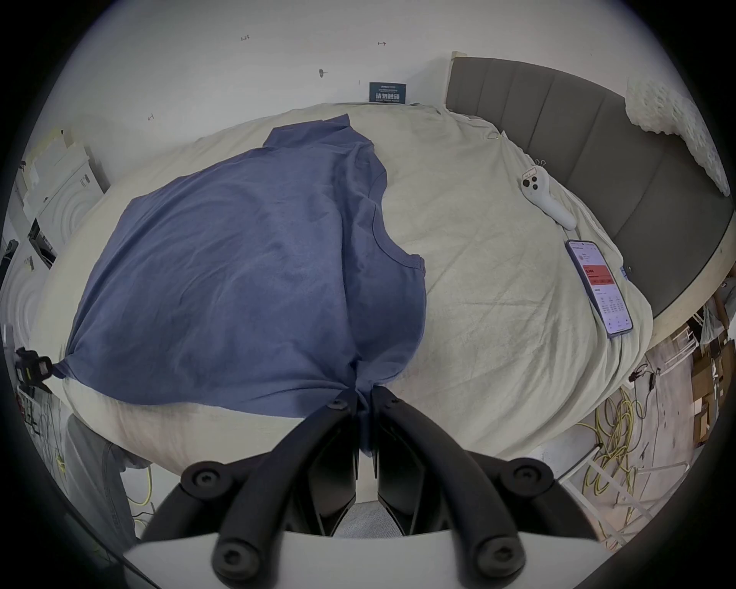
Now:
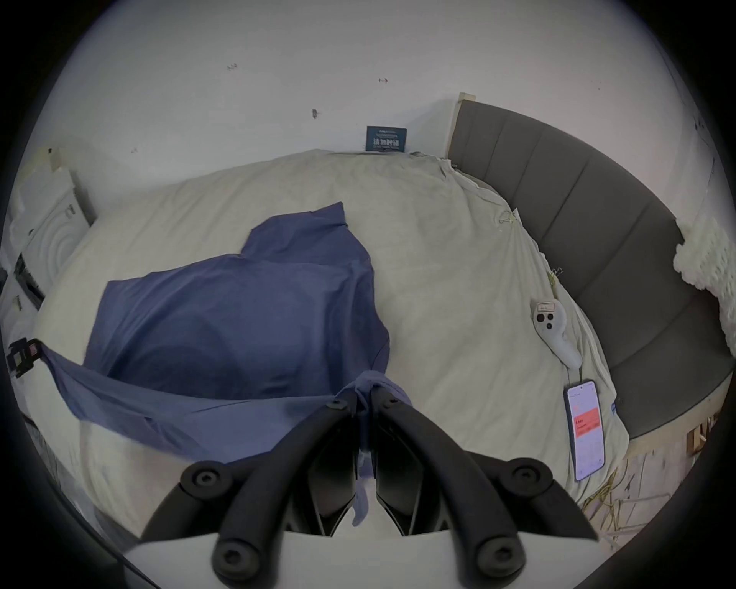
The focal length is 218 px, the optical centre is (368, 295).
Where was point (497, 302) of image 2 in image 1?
[484, 171]
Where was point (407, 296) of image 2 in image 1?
[402, 159]
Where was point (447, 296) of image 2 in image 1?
[438, 162]
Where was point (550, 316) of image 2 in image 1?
[534, 179]
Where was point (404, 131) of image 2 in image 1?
[403, 86]
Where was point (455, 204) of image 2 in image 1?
[447, 126]
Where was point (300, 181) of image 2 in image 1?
[311, 118]
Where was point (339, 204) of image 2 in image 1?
[345, 115]
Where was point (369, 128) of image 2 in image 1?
[372, 84]
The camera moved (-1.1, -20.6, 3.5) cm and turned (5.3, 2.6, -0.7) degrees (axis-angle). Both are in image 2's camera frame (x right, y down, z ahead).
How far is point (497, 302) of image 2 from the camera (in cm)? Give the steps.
In image 1: (484, 171)
Lens distortion: too large to triangulate
Estimated depth ~ 31.6 cm
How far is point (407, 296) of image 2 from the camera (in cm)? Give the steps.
In image 1: (402, 159)
Lens distortion: too large to triangulate
Estimated depth ~ 31.9 cm
